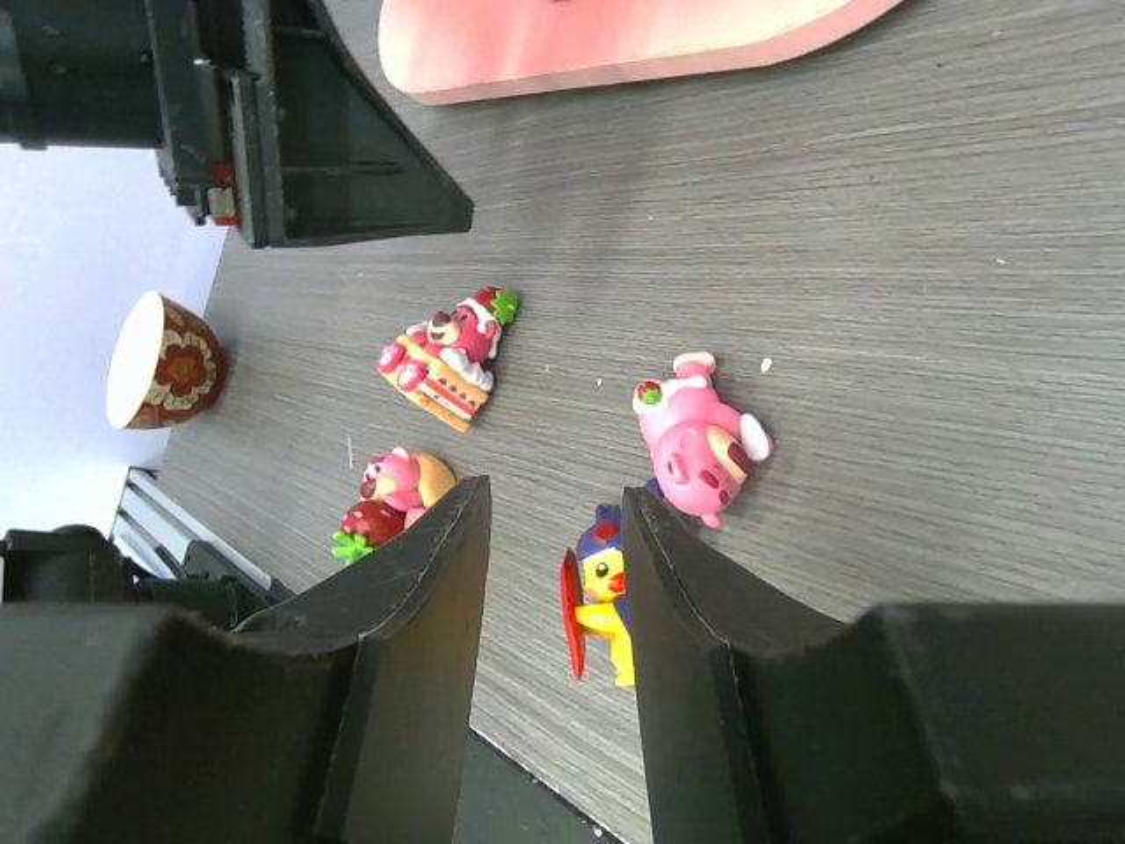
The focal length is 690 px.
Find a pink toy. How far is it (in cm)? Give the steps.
Location: (705, 443)
Opposite edges: (657, 381), (736, 494)
Apparent size = √((736 − 657)² + (494 − 381)²) = 138 px
True size ≈ 4.9 cm
Distance from the camera = focal length × true size ÷ apparent size = 690 × 4.9 ÷ 138 = 24.5 cm
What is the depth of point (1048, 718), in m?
0.031
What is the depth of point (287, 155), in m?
0.214
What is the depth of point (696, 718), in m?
0.069
